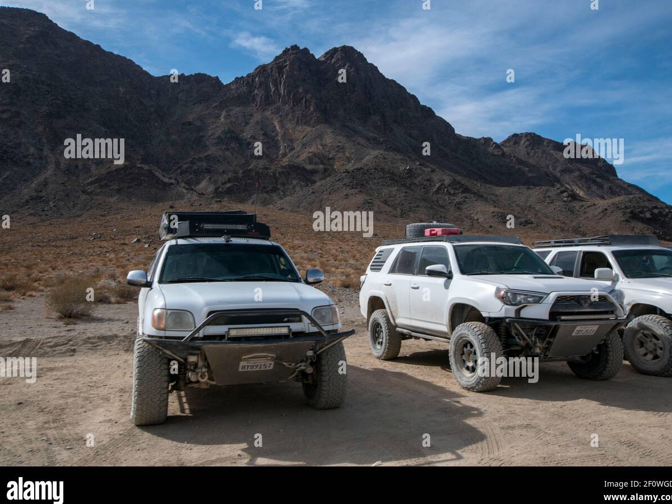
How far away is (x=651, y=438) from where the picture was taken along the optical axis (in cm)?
525

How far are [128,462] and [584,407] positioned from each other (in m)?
4.77

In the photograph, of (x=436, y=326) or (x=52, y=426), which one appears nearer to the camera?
(x=52, y=426)

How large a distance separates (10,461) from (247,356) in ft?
7.08

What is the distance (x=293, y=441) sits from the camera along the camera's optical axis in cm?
534

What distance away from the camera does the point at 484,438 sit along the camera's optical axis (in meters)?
5.31

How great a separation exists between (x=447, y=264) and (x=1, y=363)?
718cm

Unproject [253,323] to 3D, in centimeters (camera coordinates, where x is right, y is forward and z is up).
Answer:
(-80, 555, -70)

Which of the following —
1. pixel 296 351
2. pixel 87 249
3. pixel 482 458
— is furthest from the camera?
pixel 87 249

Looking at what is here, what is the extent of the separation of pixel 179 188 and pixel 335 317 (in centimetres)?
7529

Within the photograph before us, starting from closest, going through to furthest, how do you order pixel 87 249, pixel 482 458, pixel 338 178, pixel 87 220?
pixel 482 458
pixel 87 249
pixel 87 220
pixel 338 178

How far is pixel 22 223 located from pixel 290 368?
201 ft

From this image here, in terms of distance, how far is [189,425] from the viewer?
232 inches

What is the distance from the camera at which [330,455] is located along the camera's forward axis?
16.3 ft

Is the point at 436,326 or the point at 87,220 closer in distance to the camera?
the point at 436,326

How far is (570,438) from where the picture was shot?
17.2ft

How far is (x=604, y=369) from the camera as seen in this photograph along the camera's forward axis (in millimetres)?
7560

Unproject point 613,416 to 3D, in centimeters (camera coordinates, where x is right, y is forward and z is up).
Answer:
(293, 600, -173)

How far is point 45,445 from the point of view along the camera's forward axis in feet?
17.5

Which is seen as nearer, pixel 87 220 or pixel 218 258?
pixel 218 258

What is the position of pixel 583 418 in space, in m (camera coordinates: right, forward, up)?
(2.58, 5.93, -1.74)

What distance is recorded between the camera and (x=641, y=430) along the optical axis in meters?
5.47
